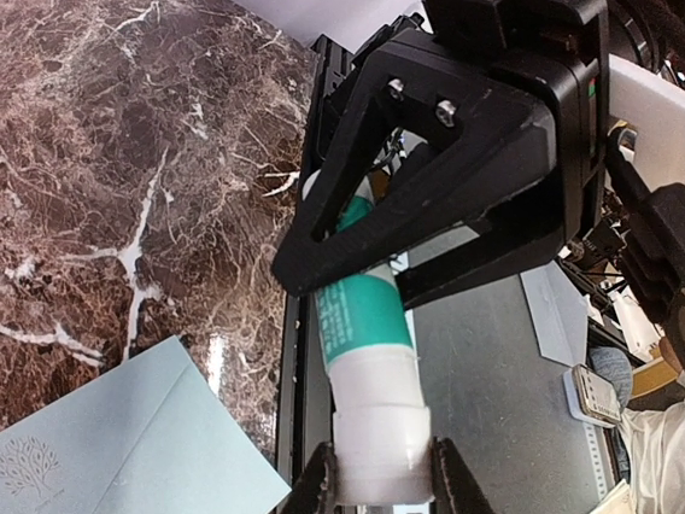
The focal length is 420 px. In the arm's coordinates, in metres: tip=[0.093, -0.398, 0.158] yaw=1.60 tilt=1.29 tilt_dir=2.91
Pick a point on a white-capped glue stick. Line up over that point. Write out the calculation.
White-capped glue stick: at (381, 420)
Where the gripper would land: (202, 494)
Gap right in the picture: about -0.012 m (measured parallel to the ground, though from here the point appears right of the landing spot)
Gap up in the picture: about 0.004 m
Picture right, in the arm's axes = (cos(yaw), sin(yaw)) = (cos(1.60), sin(1.60)) = (-0.029, 1.000)
Picture up, in the arm's axes = (-sin(yaw), cos(yaw)) = (-1.000, -0.029)
Move = gap right * picture right + gap up * picture up = -0.012 * (-0.029, 1.000) + 0.004 * (-1.000, -0.029) = (-0.004, -0.012) m
New position = tip + move = (0.093, -0.398) + (-0.004, -0.012) = (0.089, -0.410) m
Length of the move = sqrt((-0.004)^2 + (-0.012)^2) = 0.013 m
Already lined up (within 0.02 m)? 0.013 < 0.02, so yes
